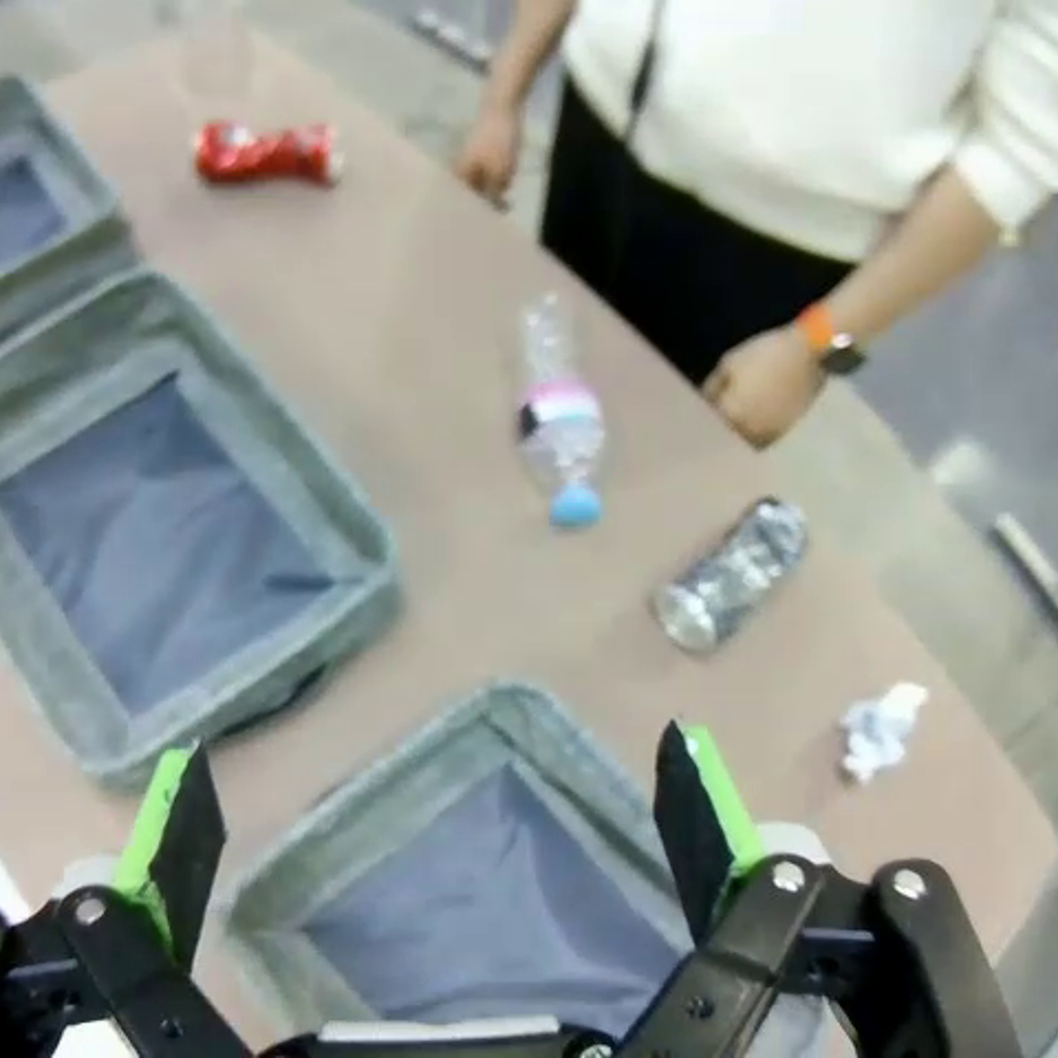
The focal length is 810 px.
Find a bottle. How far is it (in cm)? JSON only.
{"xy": [560, 417], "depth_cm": 52.7}
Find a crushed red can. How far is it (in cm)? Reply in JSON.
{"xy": [232, 155], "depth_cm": 63.1}
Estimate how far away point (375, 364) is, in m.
0.591
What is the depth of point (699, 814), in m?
0.111
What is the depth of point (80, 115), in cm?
70.9
